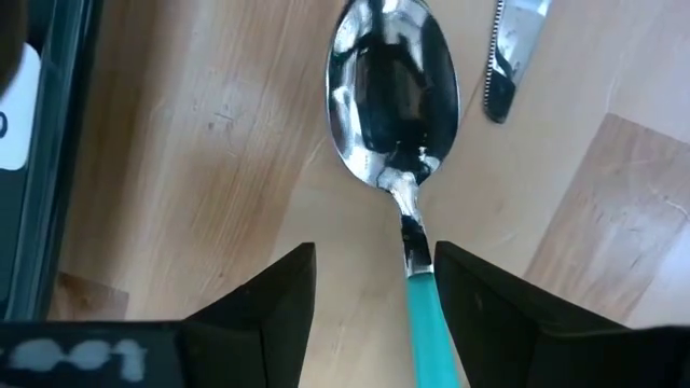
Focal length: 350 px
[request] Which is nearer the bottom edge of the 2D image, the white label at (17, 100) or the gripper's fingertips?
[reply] The gripper's fingertips are nearer the bottom of the 2D image than the white label at (17, 100).
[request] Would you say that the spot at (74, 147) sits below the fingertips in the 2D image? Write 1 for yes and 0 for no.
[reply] 0.
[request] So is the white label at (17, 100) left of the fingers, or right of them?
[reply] Left, as far as I can tell.
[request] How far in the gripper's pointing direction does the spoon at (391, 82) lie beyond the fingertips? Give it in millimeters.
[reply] 15 millimeters along the approach axis.
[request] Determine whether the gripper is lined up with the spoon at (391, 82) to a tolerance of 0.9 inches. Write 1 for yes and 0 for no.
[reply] 0
